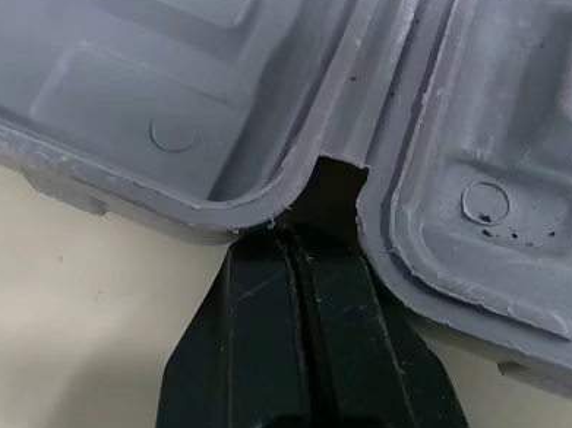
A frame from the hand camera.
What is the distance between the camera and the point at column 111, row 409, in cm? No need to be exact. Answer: I'd say 9cm.
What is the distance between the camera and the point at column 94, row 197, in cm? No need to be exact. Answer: I'd say 9cm.
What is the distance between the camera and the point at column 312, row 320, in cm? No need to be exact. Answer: I'd say 7cm.
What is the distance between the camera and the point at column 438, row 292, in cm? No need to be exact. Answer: I'd say 8cm.
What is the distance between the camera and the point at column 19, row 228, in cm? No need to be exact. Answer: I'd say 10cm.
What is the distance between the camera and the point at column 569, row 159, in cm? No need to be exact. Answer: I'd say 9cm.
